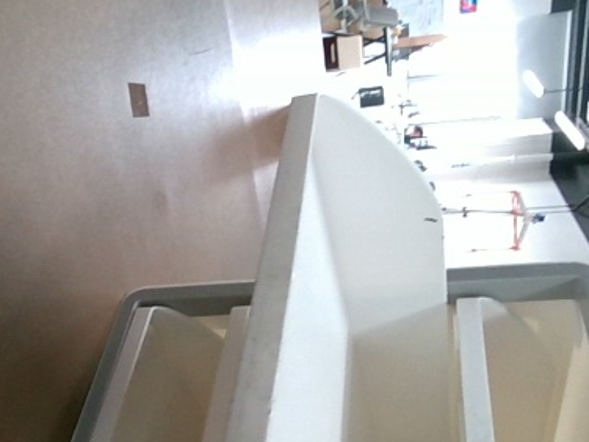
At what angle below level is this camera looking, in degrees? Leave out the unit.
11
